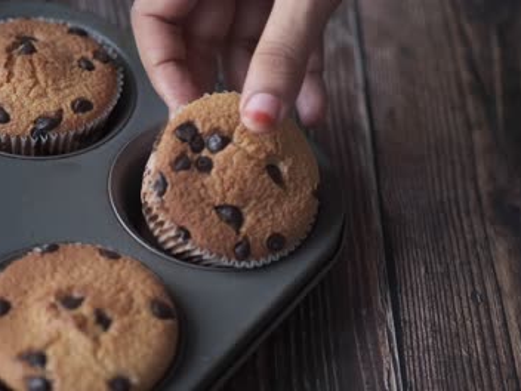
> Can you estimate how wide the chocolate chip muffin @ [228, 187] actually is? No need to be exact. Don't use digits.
fifty-seven millimetres
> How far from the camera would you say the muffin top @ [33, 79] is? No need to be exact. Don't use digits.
four hundred fifty-nine millimetres
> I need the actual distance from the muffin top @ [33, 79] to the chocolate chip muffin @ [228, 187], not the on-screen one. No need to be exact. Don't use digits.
eighty-two millimetres
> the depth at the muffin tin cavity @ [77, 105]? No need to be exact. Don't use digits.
four hundred fifty-six millimetres
